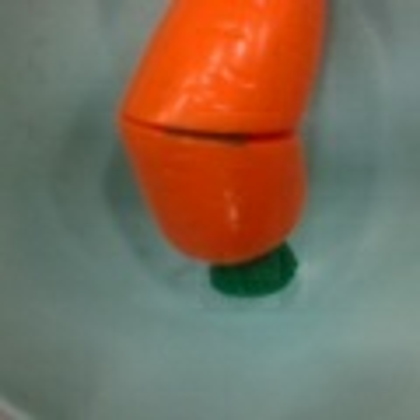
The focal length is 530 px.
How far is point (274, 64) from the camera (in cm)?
9.3
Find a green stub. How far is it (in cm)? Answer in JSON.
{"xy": [271, 274], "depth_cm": 11.8}
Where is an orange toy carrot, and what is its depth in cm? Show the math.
Position in the image: (211, 113)
Edge pixels: (124, 115), (294, 135)
Apparent size = √((294 − 124)² + (135 − 115)²) = 171 px
True size ≈ 3.2 cm
Depth = focal length × true size ÷ apparent size = 530 × 3.2 ÷ 171 = 9.9 cm
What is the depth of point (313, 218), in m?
0.14
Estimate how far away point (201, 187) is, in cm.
9.8
